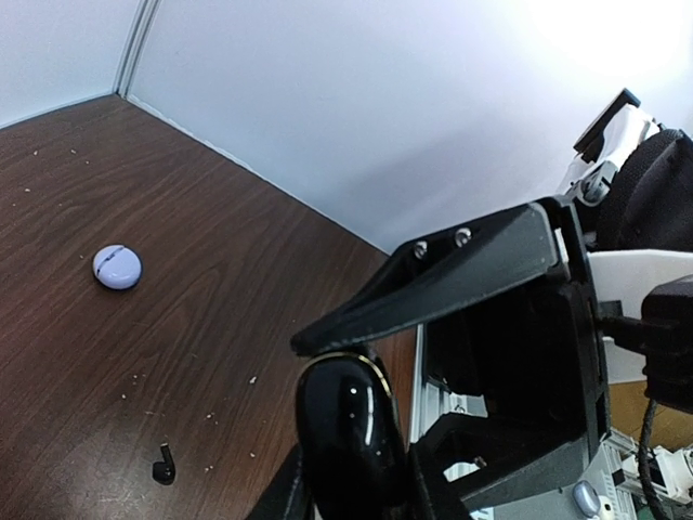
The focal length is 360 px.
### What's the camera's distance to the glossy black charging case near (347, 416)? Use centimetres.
7.1 centimetres

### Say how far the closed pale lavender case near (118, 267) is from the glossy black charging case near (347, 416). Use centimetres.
33.2 centimetres

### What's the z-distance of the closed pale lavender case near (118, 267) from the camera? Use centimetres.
30.6 centimetres

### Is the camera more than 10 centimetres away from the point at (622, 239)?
yes

